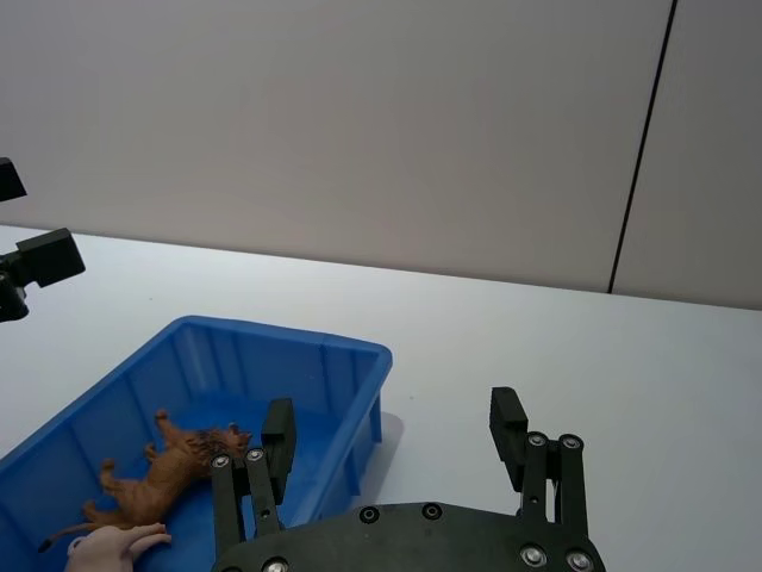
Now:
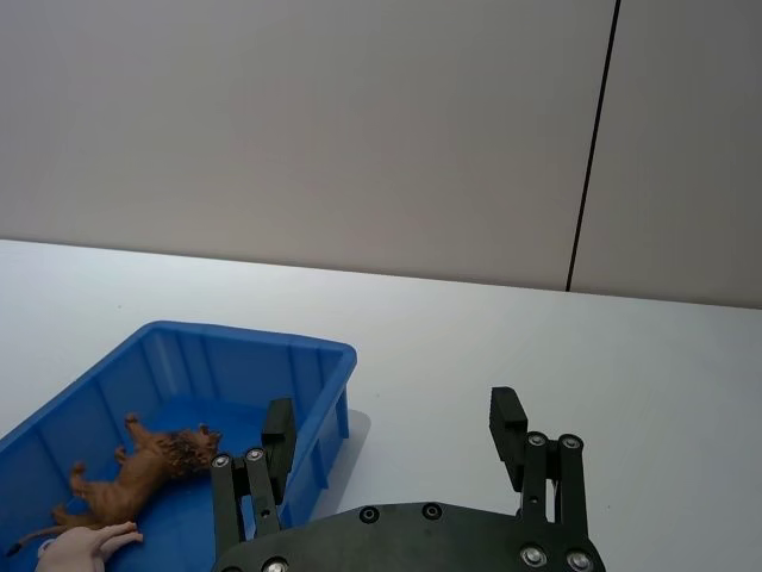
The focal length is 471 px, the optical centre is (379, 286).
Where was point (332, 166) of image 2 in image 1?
[366, 160]
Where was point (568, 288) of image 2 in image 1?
[610, 290]
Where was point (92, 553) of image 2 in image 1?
[121, 554]
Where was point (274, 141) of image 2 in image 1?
[307, 134]
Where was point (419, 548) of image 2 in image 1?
on the gripper
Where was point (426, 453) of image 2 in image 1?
[463, 461]
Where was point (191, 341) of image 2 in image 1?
[222, 337]
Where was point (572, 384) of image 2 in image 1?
[617, 392]
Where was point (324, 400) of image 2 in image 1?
[360, 404]
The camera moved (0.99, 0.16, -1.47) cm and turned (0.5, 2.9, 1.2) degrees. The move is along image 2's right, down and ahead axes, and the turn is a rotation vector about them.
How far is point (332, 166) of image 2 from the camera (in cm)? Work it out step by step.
Match in image 1: (366, 160)
Lens distortion: small
Corrected for the turn = (366, 160) rotated by (-0.5, -2.9, -1.2) degrees = (340, 165)
Disparity in x = 340 − 332 = 8 px, too small to triangulate
Depth by eye ≈ 53.2 cm
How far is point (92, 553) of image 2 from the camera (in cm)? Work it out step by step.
Match in image 1: (121, 554)
Lens distortion: small
Corrected for the turn = (121, 554) rotated by (-0.5, -2.9, -1.2) degrees = (94, 573)
Disparity in y = 573 − 553 = 20 px
Pixels from centre = 573 − 286 = 287 px
Depth = (focal length × move down − pixels from centre × move ahead) / disparity = (471 × 0.16 − 287 × (-1.47)) / 20 = (75.36 − (-421.89)) / 20 = 497.25 / 20 = 24.9 cm
